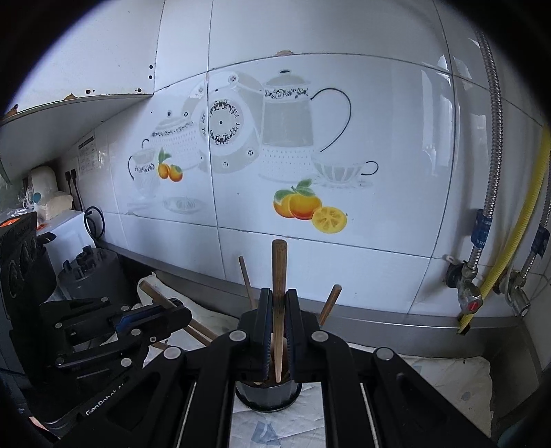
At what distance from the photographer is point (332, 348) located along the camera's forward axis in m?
0.070

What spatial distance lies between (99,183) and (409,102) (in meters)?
0.707

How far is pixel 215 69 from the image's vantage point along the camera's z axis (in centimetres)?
22.3

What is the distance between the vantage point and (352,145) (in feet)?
0.725

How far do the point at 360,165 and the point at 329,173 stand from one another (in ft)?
0.129

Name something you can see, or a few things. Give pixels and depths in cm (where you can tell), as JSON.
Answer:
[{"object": "dark appliance", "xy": [93, 272]}, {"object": "lighter wooden chopstick", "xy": [279, 265], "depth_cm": 10.9}, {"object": "yellow pipe", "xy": [517, 234]}]

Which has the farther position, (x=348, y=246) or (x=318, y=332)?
(x=348, y=246)

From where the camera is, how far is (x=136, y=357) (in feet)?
0.293

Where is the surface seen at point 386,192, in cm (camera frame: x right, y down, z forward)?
(13.5, -5.6, 23.0)

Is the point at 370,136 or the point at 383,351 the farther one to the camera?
the point at 370,136

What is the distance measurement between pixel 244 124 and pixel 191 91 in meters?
0.114

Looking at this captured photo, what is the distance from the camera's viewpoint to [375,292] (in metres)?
0.293

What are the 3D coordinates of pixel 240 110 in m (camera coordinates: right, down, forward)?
(-0.049, -0.171, 0.244)

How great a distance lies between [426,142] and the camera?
18.5 cm

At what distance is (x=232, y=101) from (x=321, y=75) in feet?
0.404

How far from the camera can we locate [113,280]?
374 millimetres

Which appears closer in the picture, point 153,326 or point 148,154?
point 153,326

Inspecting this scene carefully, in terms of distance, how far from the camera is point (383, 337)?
29.0 centimetres
